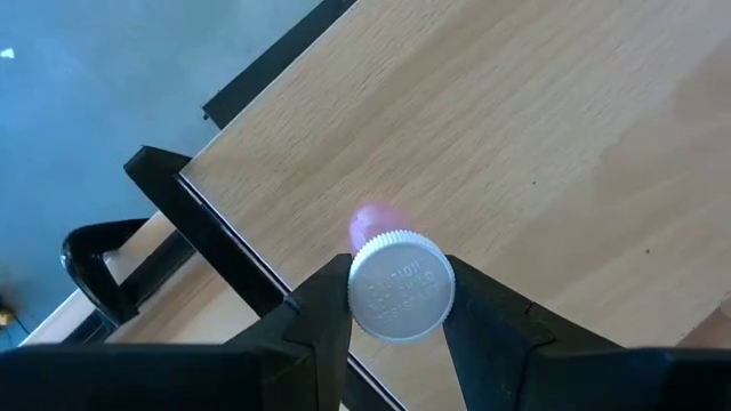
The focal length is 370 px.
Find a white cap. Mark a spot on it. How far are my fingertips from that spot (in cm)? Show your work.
Where the fingertips would meet: at (402, 273), depth ≈ 11.0 cm
White cap: at (402, 273), depth ≈ 9.0 cm
Ahead = object depth − fingertip depth = 9.0 − 11.0 = -2.0 cm
Right of the fingertips ≈ -0.2 cm
Down from the fingertips ≈ -0.3 cm
Distance = √(ahead² + right² + down²) = √((-2.0)² + (-0.2)² + (-0.3)²) = 2.0 cm
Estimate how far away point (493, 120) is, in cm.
15.0
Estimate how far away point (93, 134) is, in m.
1.13
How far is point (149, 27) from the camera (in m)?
1.12
